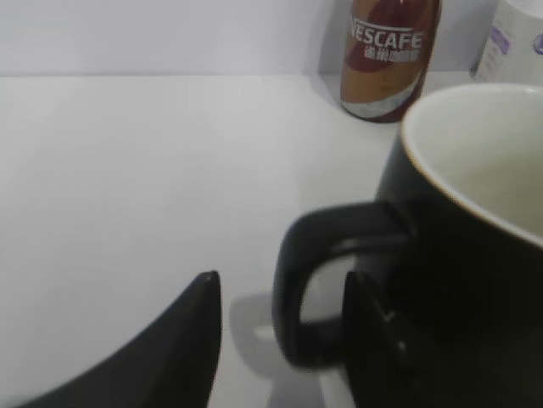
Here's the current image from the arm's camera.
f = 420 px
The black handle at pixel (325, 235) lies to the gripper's right.
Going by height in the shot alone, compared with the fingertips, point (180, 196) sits higher.
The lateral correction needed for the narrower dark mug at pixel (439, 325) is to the right.
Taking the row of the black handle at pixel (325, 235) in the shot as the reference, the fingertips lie below it.
